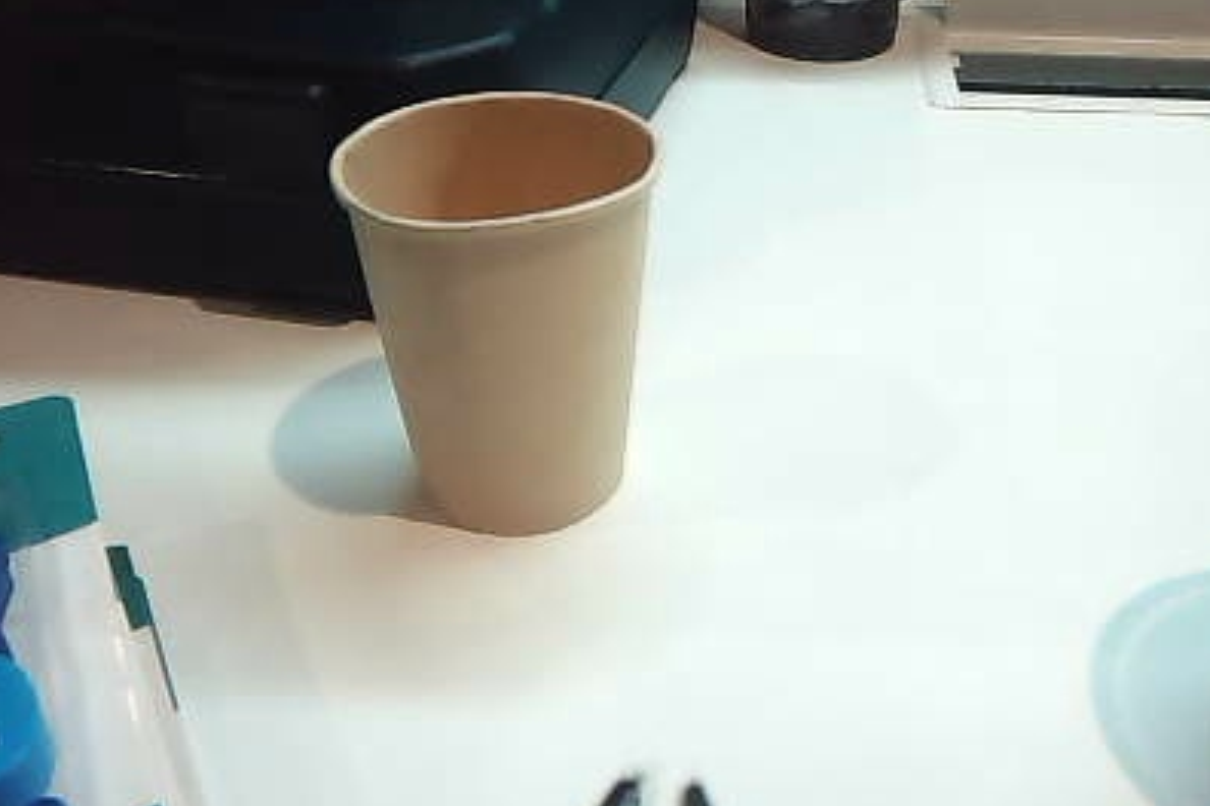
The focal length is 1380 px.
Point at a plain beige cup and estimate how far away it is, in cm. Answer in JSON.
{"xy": [530, 389], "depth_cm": 32.3}
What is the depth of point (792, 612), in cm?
32.8
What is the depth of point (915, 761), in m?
0.29
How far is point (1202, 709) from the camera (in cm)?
30.6
